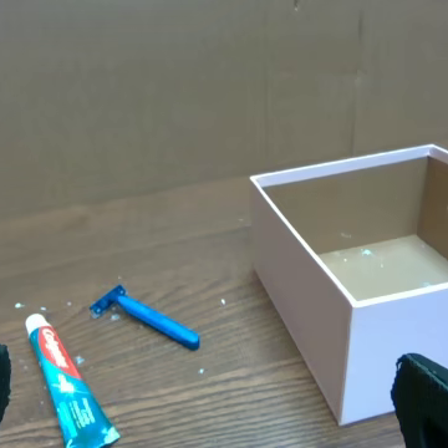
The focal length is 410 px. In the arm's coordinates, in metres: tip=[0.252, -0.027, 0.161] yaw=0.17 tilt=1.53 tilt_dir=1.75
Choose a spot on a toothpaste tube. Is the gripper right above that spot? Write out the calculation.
Toothpaste tube: at (88, 429)
Where the gripper would land: below the image
Offset right in the image ≈ -0.089 m
Offset up in the image ≈ 0.100 m
Image right, in the arm's axes = (cos(yaw), sin(yaw)) = (cos(0.17), sin(0.17)) = (0.986, 0.169)
Image up, in the arm's axes = (-sin(yaw), cos(yaw)) = (-0.169, 0.986)
Move = offset right × image right + offset up × image up = -0.089 × (0.986, 0.169) + 0.100 × (-0.169, 0.986) = (-0.105, 0.084) m
Goal = tip + move = (0.252, -0.027) + (-0.105, 0.084) = (0.147, 0.057) m
Distance to move = √((-0.105)² + 0.084²) = 0.134 m
Lined up (within 0.02 m)? 0.134 ≥ 0.02, so no
